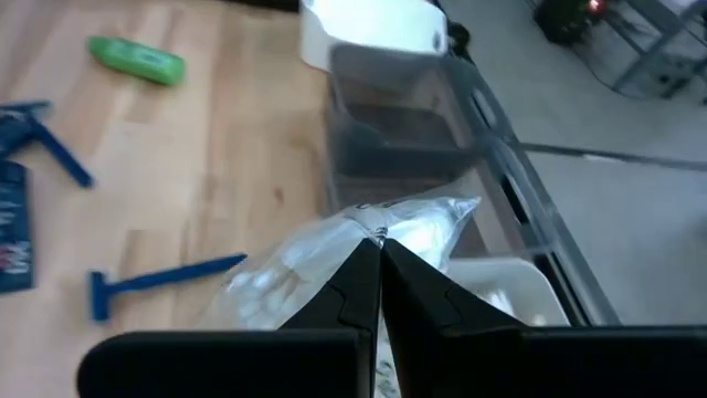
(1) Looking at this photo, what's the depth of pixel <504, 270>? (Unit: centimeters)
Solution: Estimated at 28.9 cm.
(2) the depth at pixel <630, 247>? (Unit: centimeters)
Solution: It's 175.2 cm away.
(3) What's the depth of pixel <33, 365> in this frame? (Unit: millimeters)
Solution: 233 mm.
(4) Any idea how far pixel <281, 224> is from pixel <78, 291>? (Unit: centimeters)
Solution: About 16.2 cm, straight-line.
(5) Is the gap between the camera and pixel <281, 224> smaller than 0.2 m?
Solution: No.
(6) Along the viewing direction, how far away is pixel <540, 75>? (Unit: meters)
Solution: Somewhere near 2.609 m.
